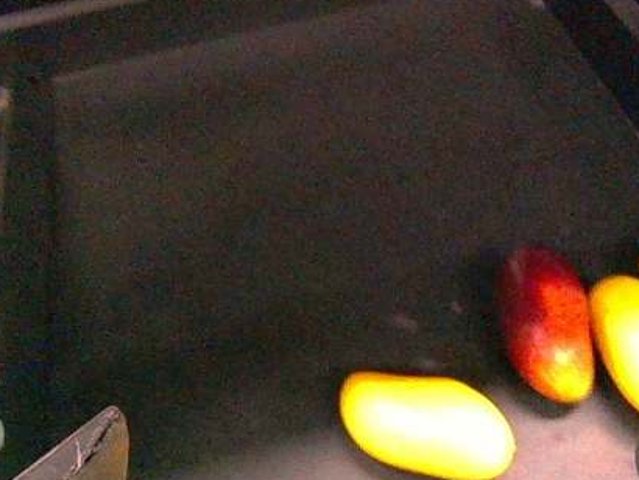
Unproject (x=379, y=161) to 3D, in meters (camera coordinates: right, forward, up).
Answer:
(0.058, 0.612, 0.075)

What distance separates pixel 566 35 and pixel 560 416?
1.510ft

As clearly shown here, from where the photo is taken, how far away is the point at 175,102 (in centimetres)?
69.1

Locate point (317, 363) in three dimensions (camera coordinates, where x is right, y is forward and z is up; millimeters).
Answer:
(-2, 483, -98)

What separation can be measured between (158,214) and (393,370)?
27.5 cm

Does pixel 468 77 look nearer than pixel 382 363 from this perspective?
No

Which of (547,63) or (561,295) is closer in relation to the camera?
(561,295)

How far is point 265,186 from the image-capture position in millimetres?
606

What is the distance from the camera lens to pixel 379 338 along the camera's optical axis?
49.1 cm

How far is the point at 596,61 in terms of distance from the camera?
65.8 cm

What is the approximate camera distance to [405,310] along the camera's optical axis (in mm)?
504

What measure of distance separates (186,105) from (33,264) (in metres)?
0.24

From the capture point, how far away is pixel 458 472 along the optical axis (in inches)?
15.58

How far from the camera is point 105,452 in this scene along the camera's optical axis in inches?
3.41

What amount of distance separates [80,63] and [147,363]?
15.94 inches

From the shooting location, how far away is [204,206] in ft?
1.96

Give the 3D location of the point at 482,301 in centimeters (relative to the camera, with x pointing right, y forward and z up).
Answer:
(13.3, 50.3, -5.1)

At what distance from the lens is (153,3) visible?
2.316ft

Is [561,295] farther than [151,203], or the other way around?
[151,203]

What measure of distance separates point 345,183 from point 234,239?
4.66 inches

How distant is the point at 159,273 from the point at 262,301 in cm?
10.1
